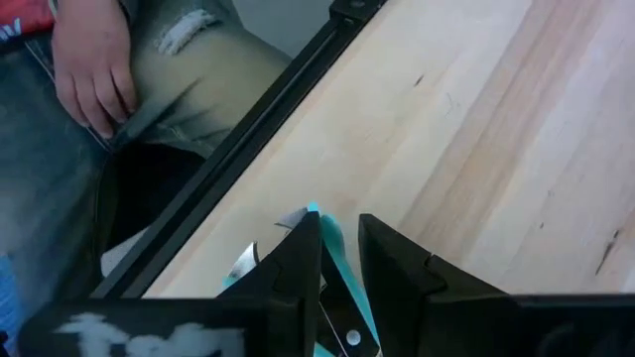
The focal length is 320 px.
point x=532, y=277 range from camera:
4 inches
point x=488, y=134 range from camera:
5 inches
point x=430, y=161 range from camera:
5 inches
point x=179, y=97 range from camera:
16 inches
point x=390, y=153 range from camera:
6 inches
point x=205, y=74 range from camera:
15 inches
